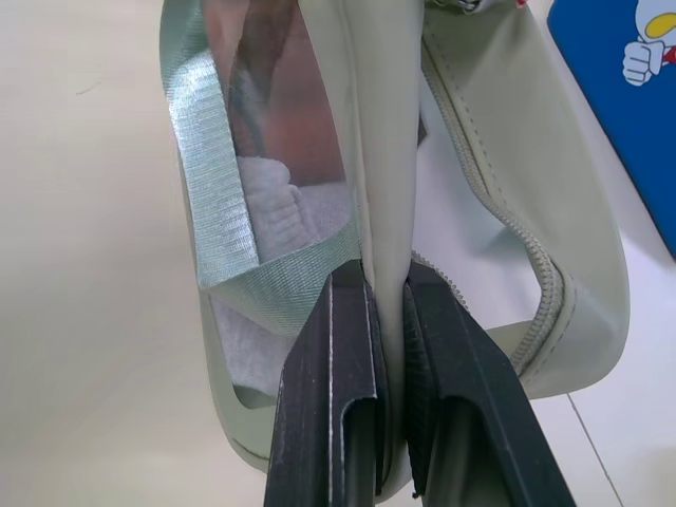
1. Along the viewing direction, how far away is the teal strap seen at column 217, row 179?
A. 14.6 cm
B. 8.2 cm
A. 14.6 cm
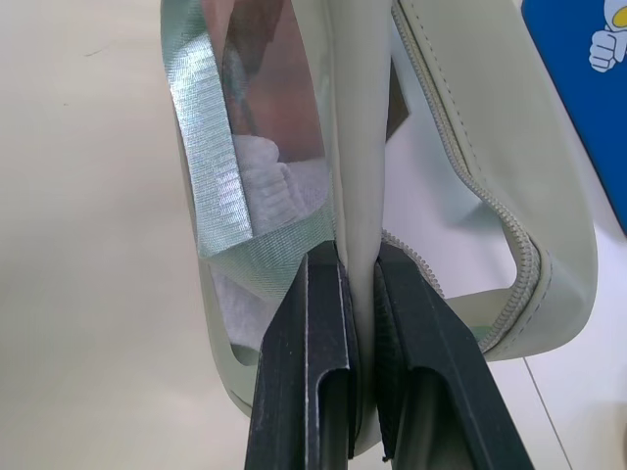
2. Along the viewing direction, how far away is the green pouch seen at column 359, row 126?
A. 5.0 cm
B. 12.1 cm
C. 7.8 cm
C. 7.8 cm
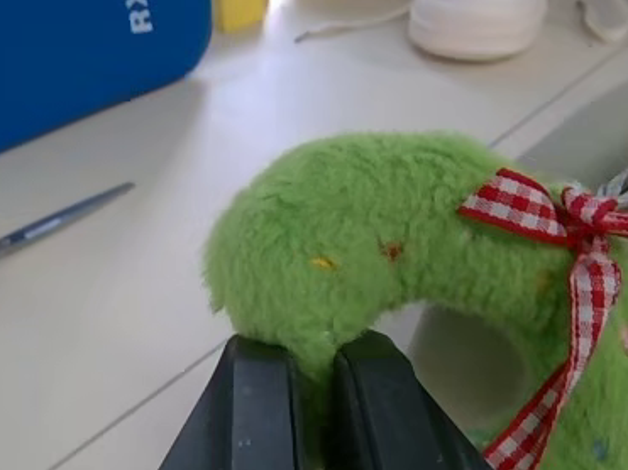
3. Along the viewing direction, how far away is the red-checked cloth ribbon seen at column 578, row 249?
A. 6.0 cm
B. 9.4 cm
B. 9.4 cm
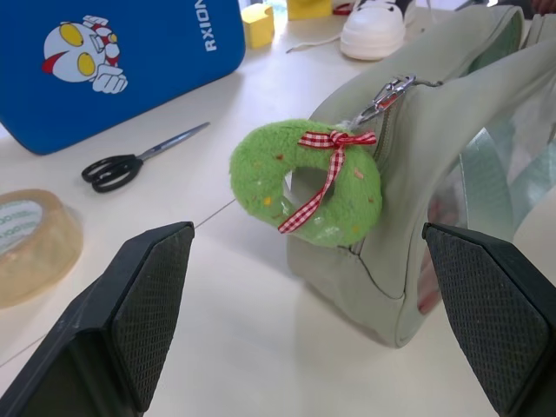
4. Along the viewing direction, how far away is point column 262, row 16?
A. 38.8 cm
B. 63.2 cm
B. 63.2 cm
